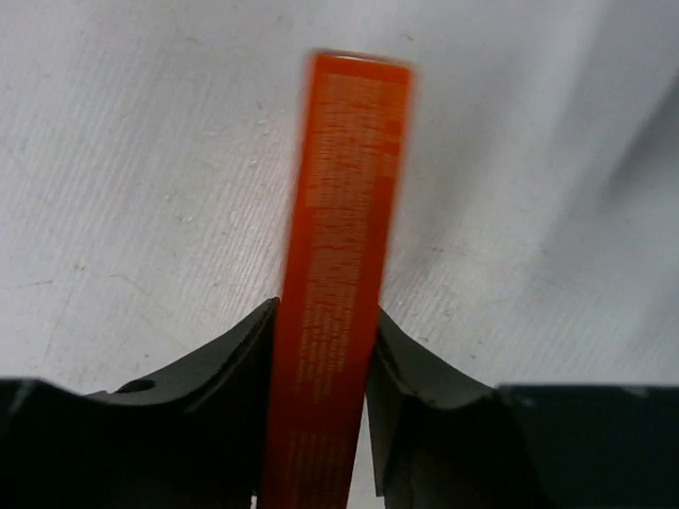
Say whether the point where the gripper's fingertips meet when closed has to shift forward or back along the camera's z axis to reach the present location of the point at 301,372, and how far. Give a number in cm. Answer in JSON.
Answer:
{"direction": "back", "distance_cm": 4.4}

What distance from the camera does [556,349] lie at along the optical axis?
0.21 m

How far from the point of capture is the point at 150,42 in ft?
0.59

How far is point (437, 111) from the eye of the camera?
7.37 inches

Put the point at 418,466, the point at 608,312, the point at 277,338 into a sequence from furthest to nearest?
the point at 608,312, the point at 277,338, the point at 418,466

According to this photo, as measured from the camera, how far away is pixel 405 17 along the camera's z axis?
0.589 feet

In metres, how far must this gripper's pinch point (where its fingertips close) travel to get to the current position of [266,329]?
0.04

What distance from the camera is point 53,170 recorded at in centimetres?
18.9

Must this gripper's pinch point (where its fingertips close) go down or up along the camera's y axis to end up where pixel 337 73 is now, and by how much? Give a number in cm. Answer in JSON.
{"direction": "up", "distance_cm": 6.1}

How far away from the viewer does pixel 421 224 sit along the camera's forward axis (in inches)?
7.73

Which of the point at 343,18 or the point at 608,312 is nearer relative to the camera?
the point at 343,18

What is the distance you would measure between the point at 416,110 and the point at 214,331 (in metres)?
0.14

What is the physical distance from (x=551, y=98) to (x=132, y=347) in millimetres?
231

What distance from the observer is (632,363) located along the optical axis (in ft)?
0.69

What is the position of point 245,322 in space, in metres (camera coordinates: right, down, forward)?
(-0.026, 0.018, 0.117)

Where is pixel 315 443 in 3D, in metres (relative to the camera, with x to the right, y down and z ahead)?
(-0.006, 0.048, 0.108)

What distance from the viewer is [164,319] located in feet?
0.67

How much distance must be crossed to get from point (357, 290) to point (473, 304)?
119 mm

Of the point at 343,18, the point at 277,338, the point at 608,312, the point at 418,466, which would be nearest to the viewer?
the point at 418,466

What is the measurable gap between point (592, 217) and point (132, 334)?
9.06 inches

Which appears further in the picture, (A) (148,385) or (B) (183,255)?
(B) (183,255)

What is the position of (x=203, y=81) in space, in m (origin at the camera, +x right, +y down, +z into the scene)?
(-0.059, -0.079, 0.183)

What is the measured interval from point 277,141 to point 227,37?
49mm

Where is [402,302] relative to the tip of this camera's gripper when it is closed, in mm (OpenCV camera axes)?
(37, 4, 54)

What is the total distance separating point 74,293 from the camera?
0.20 metres

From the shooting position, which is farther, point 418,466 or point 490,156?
point 490,156

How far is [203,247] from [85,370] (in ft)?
0.29
